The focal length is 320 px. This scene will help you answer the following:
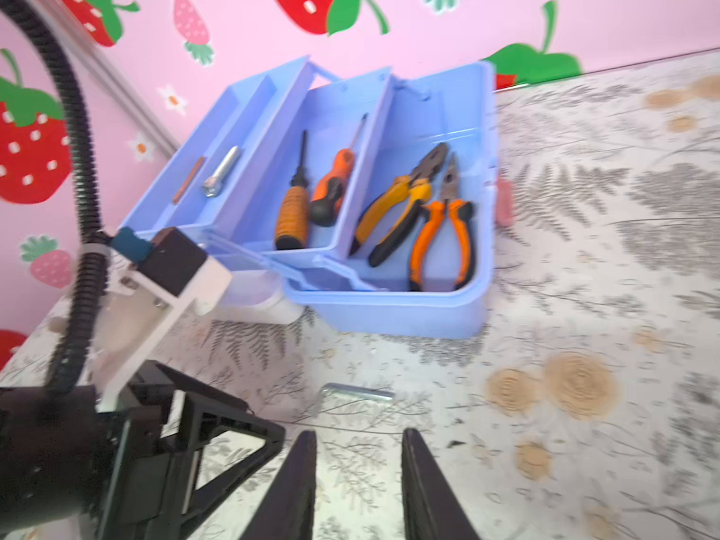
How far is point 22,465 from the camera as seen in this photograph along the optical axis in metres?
0.131

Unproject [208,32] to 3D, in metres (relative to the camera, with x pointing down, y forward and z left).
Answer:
(-0.359, 0.510, 0.245)

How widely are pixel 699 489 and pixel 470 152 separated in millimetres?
300

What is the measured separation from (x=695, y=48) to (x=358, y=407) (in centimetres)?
50.0

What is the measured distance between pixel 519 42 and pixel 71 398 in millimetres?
522

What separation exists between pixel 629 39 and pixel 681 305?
1.037ft

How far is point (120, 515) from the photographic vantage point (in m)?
0.138

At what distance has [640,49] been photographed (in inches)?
14.20

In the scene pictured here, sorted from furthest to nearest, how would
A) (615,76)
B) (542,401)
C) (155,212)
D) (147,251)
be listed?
1. (615,76)
2. (155,212)
3. (542,401)
4. (147,251)

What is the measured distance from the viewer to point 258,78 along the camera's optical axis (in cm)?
37.7

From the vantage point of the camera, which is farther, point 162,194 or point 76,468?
point 162,194

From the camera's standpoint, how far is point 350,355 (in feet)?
0.914

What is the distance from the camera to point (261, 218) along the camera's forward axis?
285 millimetres

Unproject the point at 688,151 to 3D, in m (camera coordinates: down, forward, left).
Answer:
(-0.094, 0.268, -0.276)

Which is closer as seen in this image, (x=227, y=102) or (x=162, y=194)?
(x=162, y=194)

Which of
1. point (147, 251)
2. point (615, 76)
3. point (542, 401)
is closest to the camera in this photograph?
point (147, 251)

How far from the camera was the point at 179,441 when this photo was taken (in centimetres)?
16.1

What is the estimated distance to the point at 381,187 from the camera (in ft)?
1.228

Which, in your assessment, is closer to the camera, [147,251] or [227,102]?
[147,251]

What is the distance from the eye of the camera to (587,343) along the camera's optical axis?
21.8 centimetres

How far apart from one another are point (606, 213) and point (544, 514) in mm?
216

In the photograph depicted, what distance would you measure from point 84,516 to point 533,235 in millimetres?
339

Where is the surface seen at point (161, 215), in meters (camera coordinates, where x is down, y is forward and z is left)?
(-0.049, 0.306, 0.192)
